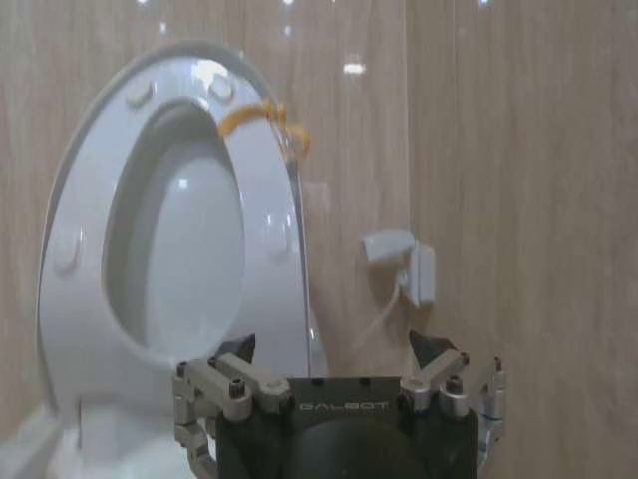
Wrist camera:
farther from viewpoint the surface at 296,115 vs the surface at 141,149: the surface at 296,115
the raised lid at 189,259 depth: 20.9 in
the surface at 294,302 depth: 16.9 in
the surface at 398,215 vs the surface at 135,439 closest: the surface at 135,439
